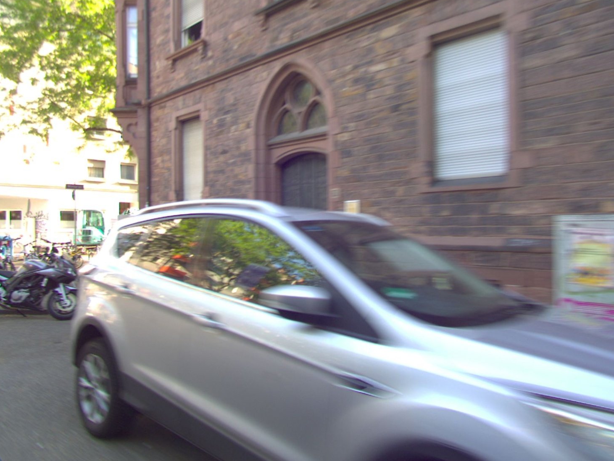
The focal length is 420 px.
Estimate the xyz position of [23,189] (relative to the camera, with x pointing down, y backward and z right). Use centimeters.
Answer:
(-228, -2366, -1640)

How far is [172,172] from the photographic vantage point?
33.4 feet

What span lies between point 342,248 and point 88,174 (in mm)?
27290

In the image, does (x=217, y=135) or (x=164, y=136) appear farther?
(x=164, y=136)

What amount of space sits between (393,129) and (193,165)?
17.7 feet

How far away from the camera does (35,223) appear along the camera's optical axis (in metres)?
24.6

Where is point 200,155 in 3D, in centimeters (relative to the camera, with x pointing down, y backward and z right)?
(-171, -978, -251)

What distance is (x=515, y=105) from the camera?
5304mm

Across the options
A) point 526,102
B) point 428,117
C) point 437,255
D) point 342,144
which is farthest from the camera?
point 342,144

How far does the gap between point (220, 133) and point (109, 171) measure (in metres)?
21.3

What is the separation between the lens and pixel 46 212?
24.6 m

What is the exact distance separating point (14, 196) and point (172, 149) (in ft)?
61.7

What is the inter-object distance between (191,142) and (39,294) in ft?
15.1

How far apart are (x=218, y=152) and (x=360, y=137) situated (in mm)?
3677

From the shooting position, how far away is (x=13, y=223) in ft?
81.2

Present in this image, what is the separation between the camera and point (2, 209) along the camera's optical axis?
80.5 feet

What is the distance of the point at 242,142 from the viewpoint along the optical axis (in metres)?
8.53

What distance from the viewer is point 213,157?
30.1 ft

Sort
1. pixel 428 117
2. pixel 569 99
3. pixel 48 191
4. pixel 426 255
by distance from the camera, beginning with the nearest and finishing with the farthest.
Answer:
pixel 426 255
pixel 569 99
pixel 428 117
pixel 48 191

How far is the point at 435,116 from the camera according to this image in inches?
241

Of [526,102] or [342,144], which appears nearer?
[526,102]

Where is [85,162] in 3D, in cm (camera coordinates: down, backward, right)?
(-420, -2603, -1405)

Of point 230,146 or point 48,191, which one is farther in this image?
point 48,191
